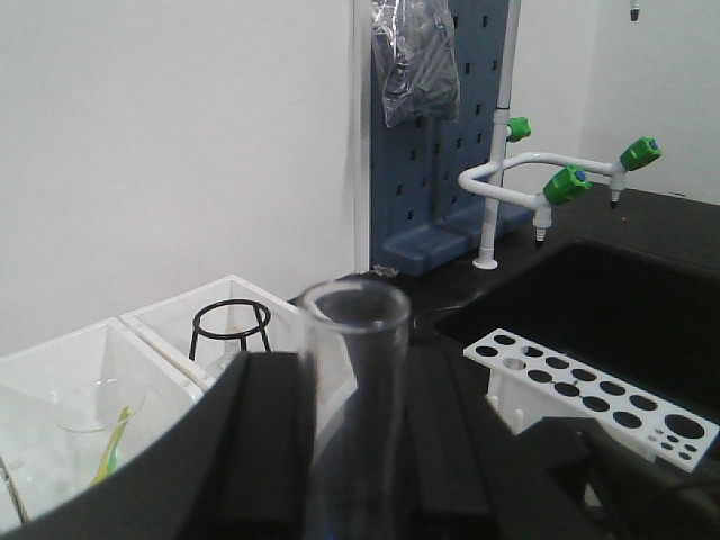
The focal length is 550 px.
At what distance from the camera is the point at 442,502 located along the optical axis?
72mm

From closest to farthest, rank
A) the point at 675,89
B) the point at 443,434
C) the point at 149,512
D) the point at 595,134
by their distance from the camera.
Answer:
the point at 149,512, the point at 443,434, the point at 675,89, the point at 595,134

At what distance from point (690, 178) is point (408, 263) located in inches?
34.94

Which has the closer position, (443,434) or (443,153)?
(443,434)

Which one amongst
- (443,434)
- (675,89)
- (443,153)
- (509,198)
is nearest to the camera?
(443,434)

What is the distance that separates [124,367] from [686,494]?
50.8 cm

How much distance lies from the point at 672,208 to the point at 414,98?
0.822 m

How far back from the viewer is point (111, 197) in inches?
25.88

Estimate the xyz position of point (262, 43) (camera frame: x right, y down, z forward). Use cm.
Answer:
(-11.9, -27.0, 74.5)

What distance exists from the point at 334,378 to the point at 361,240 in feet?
2.912

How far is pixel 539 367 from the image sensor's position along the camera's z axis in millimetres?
571

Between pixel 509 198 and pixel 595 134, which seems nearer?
pixel 509 198

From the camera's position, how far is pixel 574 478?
354 mm

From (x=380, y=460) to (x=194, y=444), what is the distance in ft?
0.105

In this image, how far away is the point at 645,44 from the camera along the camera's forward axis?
138.0cm

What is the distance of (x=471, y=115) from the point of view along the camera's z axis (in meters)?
1.082

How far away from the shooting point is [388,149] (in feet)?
3.071

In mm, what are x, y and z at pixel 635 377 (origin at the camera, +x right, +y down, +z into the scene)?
(547, 254, 1094)

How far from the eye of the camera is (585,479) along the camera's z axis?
1.194 feet

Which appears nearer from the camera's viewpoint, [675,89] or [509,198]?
[509,198]

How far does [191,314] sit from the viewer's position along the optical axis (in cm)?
68.1

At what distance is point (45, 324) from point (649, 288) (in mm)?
993

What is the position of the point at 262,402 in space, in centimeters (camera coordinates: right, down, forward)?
(-1.5, 2.6, 9.4)
